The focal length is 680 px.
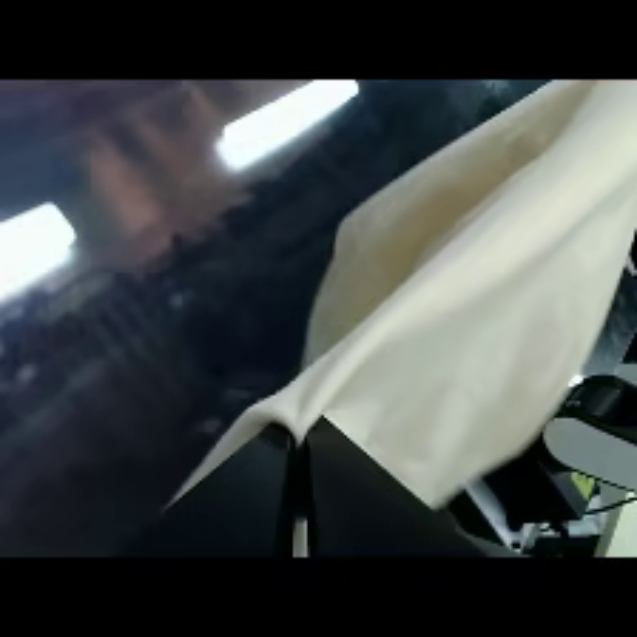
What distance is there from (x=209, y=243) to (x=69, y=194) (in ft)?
0.423

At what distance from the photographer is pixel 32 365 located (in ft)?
1.632

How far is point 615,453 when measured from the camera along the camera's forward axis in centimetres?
57.8

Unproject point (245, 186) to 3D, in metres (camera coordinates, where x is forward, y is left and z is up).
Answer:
(0.680, 0.051, 0.143)

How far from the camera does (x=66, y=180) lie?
0.563m

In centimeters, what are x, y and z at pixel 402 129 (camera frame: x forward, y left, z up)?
(85.2, -13.1, 25.0)

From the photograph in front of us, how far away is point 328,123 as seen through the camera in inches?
30.43

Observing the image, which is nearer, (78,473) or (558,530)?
(78,473)

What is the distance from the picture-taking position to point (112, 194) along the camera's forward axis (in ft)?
1.936

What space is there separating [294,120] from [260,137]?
5.9 cm

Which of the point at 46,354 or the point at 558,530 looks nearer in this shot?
the point at 46,354

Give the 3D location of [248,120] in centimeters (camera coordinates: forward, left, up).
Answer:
(70.0, 4.9, 21.4)

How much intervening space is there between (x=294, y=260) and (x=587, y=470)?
333 millimetres

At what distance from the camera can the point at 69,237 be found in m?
0.547

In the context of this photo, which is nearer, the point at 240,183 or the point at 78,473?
the point at 78,473

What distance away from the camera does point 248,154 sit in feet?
2.260

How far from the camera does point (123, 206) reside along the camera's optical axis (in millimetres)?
592

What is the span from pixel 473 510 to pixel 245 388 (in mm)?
260

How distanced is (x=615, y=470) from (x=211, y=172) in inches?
17.94

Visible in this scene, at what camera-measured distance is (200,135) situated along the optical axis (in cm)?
67.2

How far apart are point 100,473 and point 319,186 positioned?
39.2 cm
